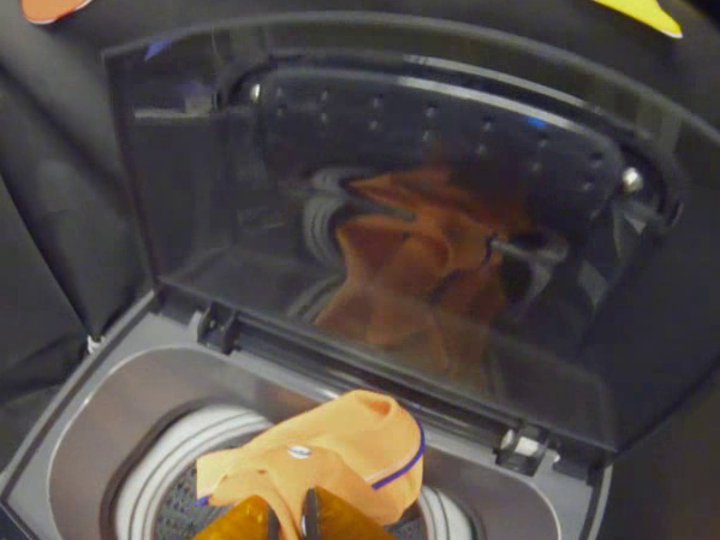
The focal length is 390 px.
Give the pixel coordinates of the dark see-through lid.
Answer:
[406, 213]

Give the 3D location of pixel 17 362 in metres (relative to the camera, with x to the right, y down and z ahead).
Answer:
(-0.948, 0.245, 0.733)

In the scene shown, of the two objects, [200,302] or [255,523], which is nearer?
[255,523]

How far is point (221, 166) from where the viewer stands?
0.19 meters

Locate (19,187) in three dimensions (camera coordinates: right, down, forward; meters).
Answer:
(-0.748, -0.277, 0.612)

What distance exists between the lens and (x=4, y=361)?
27.30 inches

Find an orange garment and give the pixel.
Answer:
[321, 451]

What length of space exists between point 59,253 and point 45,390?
0.53 metres

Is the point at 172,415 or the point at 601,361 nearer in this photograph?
the point at 601,361

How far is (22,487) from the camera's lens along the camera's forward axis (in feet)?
0.42

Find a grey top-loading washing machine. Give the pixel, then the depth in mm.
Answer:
[83, 432], 180 mm

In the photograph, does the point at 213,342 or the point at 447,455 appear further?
the point at 213,342

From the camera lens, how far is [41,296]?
2.446 ft

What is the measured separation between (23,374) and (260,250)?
1099mm

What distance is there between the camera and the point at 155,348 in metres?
0.23

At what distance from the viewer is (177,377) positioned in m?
0.24

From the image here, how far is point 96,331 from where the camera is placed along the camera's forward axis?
92.4 centimetres

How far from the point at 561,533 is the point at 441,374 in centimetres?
14.8

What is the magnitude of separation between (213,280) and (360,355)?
0.12m

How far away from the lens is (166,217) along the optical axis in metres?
0.23
